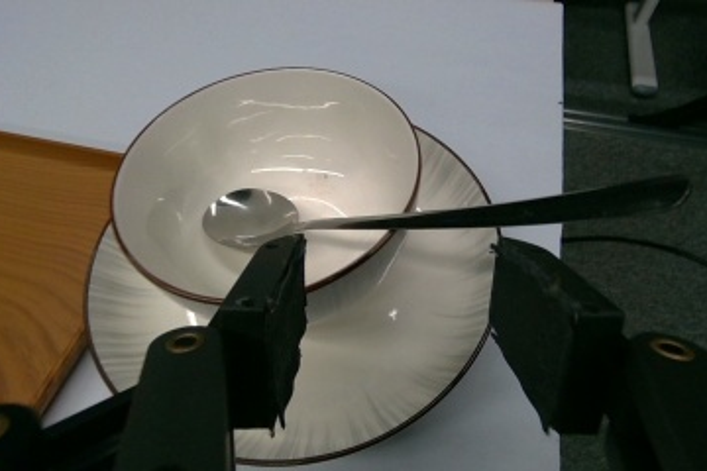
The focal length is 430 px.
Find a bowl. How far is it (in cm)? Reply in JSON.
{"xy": [291, 132], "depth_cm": 20.1}
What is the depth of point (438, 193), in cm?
21.6
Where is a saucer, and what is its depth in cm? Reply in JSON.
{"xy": [395, 334], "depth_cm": 18.7}
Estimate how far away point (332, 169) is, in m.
0.202
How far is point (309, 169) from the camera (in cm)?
20.5
